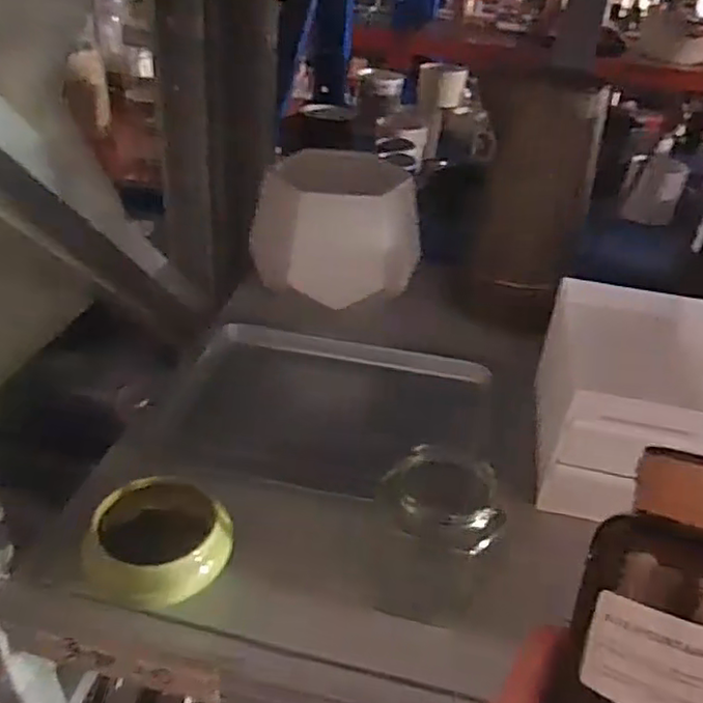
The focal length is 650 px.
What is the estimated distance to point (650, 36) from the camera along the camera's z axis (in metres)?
2.186

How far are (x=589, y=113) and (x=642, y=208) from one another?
0.318 meters

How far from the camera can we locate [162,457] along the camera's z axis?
57.4cm

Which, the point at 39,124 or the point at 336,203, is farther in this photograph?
the point at 39,124

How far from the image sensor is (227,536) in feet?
1.459

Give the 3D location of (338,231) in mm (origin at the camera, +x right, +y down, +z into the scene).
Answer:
(-13, -124, 676)

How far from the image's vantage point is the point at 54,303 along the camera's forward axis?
0.721 meters

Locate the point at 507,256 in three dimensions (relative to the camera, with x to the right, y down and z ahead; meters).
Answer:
(0.172, -0.105, 0.723)

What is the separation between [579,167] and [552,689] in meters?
0.521

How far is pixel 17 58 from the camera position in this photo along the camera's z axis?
0.698 metres

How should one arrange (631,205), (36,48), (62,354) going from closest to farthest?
(36,48) → (631,205) → (62,354)

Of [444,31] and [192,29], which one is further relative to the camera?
[444,31]

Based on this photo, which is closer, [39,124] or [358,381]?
[358,381]

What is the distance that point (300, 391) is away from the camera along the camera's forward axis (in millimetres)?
643

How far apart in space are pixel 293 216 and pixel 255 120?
17.4 cm

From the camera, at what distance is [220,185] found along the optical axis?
0.830 metres

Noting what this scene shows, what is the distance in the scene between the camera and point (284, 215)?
0.690 meters

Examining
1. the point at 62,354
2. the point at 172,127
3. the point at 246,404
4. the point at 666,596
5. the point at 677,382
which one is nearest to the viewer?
the point at 666,596

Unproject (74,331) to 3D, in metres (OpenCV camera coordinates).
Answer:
(-0.483, -0.035, 1.139)

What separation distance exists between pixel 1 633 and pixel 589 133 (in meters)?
0.658

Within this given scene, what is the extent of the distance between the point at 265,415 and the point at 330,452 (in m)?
0.072

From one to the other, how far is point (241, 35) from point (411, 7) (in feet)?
5.312

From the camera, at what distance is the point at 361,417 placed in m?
0.644
